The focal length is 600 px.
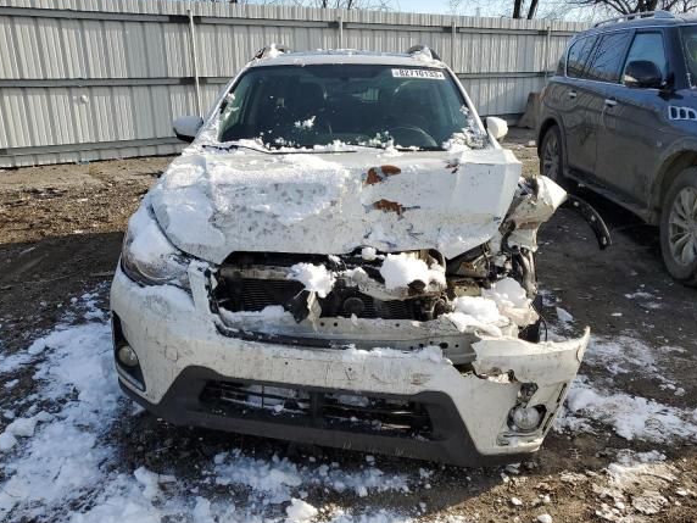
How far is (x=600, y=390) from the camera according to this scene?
335 cm

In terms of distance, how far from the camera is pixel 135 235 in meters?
2.66

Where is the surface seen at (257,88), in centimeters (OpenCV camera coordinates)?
(-62, -118, 409)

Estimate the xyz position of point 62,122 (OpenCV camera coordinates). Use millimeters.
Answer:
(-4597, -2234, 9596)

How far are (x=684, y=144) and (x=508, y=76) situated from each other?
1075 centimetres

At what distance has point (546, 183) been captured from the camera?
2.92 metres

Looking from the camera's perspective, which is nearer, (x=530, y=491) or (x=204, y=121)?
(x=530, y=491)

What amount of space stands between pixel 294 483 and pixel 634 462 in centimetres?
156

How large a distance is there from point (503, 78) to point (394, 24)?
3.63 meters

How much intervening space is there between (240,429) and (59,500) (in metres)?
0.78

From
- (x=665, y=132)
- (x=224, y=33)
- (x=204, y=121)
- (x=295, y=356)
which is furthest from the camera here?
(x=224, y=33)

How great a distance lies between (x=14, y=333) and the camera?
3.86m

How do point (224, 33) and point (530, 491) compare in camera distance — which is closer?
point (530, 491)

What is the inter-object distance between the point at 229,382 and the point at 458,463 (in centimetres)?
97

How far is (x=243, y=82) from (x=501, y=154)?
74.7 inches

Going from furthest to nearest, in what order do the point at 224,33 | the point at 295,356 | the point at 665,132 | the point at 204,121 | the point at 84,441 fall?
the point at 224,33 → the point at 665,132 → the point at 204,121 → the point at 84,441 → the point at 295,356

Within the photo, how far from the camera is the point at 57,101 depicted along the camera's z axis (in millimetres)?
9479

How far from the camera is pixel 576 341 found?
7.91 ft

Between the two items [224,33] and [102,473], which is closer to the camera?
[102,473]

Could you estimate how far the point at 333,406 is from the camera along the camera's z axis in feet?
7.73

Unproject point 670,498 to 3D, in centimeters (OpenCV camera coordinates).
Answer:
(137, 100, 256)

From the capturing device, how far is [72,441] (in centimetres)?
273

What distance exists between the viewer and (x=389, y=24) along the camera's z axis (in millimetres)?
12389
